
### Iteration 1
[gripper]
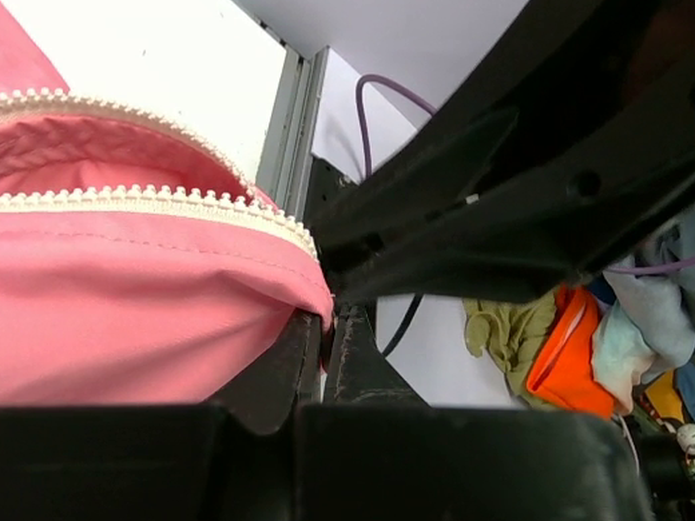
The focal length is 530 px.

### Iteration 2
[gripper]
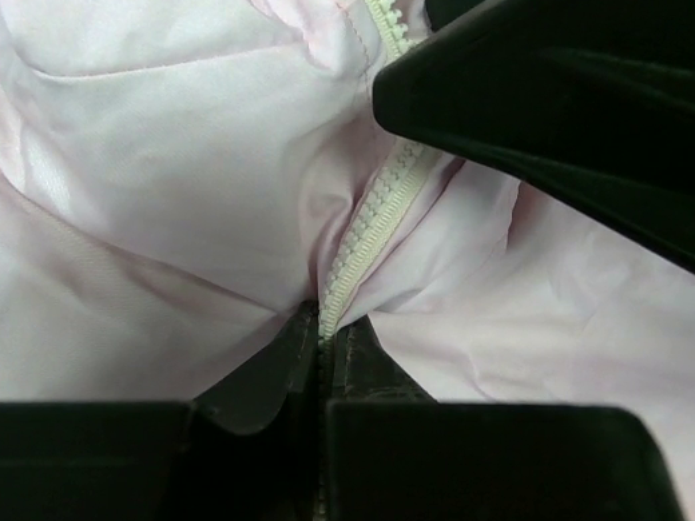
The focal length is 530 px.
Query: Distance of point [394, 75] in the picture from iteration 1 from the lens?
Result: 68.3 cm.
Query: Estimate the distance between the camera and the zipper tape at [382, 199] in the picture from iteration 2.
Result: 12.7 cm.
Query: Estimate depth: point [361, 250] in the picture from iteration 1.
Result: 17.2 cm.
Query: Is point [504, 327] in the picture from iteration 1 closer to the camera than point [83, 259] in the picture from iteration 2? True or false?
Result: False.
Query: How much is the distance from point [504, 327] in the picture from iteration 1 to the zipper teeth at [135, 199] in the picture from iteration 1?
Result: 63.2 cm.
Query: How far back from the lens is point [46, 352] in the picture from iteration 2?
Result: 12.4 cm.
